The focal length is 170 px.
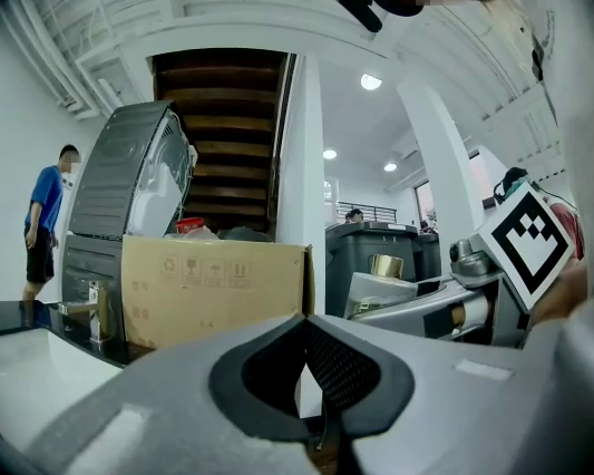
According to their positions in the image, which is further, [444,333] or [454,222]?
[454,222]

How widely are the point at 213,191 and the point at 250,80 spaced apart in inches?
51.07

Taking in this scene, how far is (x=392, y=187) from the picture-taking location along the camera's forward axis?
21.798 ft

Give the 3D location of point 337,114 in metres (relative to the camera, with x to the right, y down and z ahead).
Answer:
(1.131, -3.532, 4.091)

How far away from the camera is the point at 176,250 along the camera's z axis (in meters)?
0.361

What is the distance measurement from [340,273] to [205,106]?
1854mm

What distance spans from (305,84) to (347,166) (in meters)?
5.955

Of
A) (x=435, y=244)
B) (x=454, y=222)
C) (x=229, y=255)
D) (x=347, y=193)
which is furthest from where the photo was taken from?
(x=347, y=193)

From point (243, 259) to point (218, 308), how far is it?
5.39 inches

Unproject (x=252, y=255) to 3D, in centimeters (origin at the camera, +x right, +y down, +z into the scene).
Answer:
(-10.7, 4.4, 39.8)

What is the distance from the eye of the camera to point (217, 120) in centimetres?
136.2

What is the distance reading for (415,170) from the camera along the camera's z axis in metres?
5.734

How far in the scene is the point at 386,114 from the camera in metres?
3.856

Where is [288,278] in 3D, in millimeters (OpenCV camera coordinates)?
(-23, 103, 417)

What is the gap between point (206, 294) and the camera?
37.1 centimetres

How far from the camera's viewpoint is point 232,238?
4.128 ft

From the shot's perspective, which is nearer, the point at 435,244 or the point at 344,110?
the point at 435,244

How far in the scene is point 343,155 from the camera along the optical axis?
18.811ft

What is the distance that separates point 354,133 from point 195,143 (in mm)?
4921

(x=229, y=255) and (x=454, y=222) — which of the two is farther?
(x=454, y=222)

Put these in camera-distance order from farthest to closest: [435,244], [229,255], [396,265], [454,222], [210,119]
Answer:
[210,119] → [435,244] → [454,222] → [229,255] → [396,265]

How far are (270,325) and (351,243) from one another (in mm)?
794

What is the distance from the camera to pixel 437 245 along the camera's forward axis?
3.415ft
